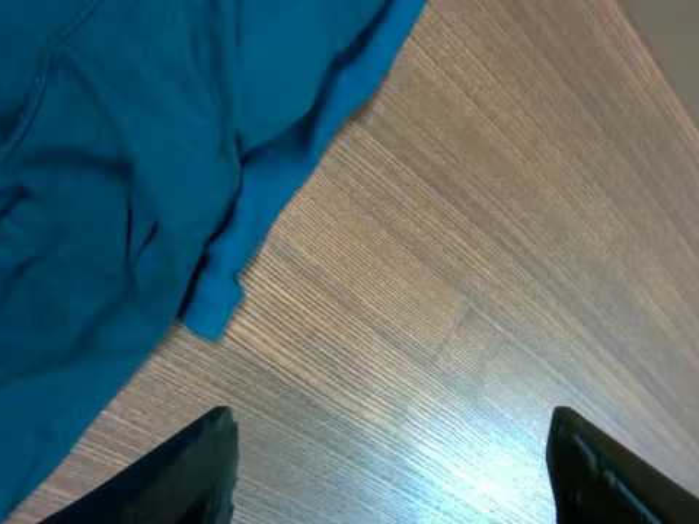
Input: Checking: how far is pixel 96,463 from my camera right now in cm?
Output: 22.0
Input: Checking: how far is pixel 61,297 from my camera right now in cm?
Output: 19.0
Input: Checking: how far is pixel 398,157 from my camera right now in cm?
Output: 28.0
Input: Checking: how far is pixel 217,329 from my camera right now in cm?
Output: 22.8
